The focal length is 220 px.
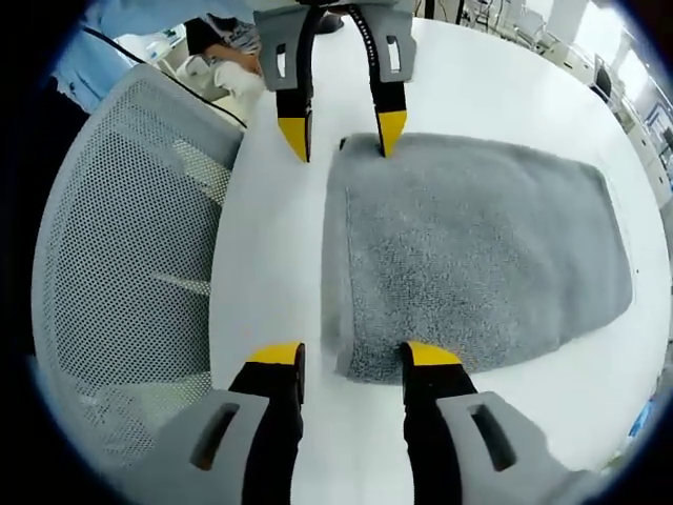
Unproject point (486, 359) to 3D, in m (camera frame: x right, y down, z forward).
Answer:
(0.091, 0.074, 0.109)

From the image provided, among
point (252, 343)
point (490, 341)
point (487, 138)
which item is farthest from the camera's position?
point (487, 138)

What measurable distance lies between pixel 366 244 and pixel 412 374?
8.8cm

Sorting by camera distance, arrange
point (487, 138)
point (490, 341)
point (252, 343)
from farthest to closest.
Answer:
point (487, 138) → point (252, 343) → point (490, 341)

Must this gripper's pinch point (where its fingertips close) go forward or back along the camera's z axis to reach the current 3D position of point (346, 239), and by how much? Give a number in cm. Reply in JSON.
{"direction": "forward", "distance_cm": 2.2}

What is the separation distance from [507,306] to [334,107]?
0.24 m

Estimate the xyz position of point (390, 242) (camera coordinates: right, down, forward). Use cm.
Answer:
(2.9, -0.2, 14.3)

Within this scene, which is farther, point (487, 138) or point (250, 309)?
point (487, 138)

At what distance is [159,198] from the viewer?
143 millimetres

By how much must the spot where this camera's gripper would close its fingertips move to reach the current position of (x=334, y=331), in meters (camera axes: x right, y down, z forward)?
(-0.018, 0.002, 0.011)

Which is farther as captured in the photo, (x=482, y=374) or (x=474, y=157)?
(x=474, y=157)

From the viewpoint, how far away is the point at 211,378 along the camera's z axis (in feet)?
0.44

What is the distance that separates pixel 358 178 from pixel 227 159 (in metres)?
0.15

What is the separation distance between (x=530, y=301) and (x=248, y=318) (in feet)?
0.69

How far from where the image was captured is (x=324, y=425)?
0.12 metres

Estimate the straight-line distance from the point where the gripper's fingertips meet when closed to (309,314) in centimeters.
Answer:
4.0

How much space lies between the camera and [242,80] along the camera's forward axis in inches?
25.50

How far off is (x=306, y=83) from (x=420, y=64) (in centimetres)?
22.2

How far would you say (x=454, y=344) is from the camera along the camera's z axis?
0.12 m

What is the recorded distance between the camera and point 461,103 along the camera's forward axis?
0.627ft

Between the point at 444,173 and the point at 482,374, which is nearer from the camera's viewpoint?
the point at 482,374

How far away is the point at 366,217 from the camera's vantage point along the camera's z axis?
0.497 feet

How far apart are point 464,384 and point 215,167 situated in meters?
0.26

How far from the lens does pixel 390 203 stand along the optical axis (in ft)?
0.50

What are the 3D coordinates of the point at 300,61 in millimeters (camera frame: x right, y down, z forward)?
(-29, -116, 103)

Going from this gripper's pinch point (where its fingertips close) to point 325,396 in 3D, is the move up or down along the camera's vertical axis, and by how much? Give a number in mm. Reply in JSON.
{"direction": "down", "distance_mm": 48}

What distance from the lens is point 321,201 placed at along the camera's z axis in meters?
0.17
